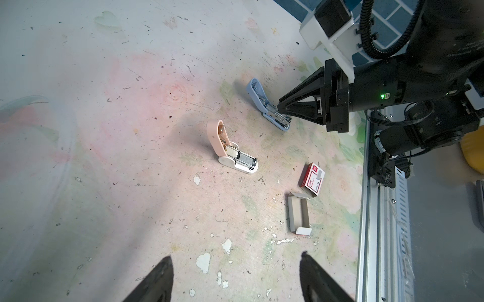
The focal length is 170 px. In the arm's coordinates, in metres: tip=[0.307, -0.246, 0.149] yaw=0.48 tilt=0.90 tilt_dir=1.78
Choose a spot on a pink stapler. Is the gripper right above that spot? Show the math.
Pink stapler: at (232, 157)
Spot straight below the gripper: (198, 249)
Error right in the image ≈ 0.039 m
Error up in the image ≈ 0.116 m
Image right, in the arm's axes = (cos(yaw), sin(yaw)) = (cos(0.48), sin(0.48)) = (0.887, 0.462)
Image up, in the arm's axes = (-sin(yaw), cos(yaw)) = (-0.462, 0.887)
Move = error right · image right + error up · image up = 0.039 · (0.887, 0.462) + 0.116 · (-0.462, 0.887) = (-0.019, 0.121) m
Target = tip + move = (0.307, -0.246) + (-0.019, 0.121) = (0.288, -0.125) m
Distance to move = √((-0.019)² + 0.121²) = 0.122 m
Lined up (within 0.02 m)? 0.122 ≥ 0.02, so no
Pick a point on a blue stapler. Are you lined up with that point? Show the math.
Blue stapler: at (278, 118)
Spot straight below the gripper: (198, 249)
Error right in the image ≈ 0.129 m
Error up in the image ≈ 0.205 m
Image right, in the arm's axes = (cos(yaw), sin(yaw)) = (cos(0.48), sin(0.48)) = (0.887, 0.462)
Image up, in the arm's axes = (-sin(yaw), cos(yaw)) = (-0.462, 0.887)
Move = error right · image right + error up · image up = 0.129 · (0.887, 0.462) + 0.205 · (-0.462, 0.887) = (0.020, 0.241) m
Target = tip + move = (0.307, -0.246) + (0.020, 0.241) = (0.327, -0.005) m
Distance to move = √(0.020² + 0.241²) = 0.242 m
Lined up (within 0.02 m)? 0.242 ≥ 0.02, so no
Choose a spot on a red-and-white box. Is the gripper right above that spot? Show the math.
Red-and-white box: at (315, 173)
Spot straight below the gripper: (198, 249)
Error right in the image ≈ 0.199 m
Error up in the image ≈ 0.113 m
Image right, in the arm's axes = (cos(yaw), sin(yaw)) = (cos(0.48), sin(0.48)) = (0.887, 0.462)
Image up, in the arm's axes = (-sin(yaw), cos(yaw)) = (-0.462, 0.887)
Move = error right · image right + error up · image up = 0.199 · (0.887, 0.462) + 0.113 · (-0.462, 0.887) = (0.124, 0.192) m
Target = tip + move = (0.307, -0.246) + (0.124, 0.192) = (0.431, -0.054) m
Distance to move = √(0.124² + 0.192²) = 0.229 m
Lined up (within 0.02 m)? 0.229 ≥ 0.02, so no
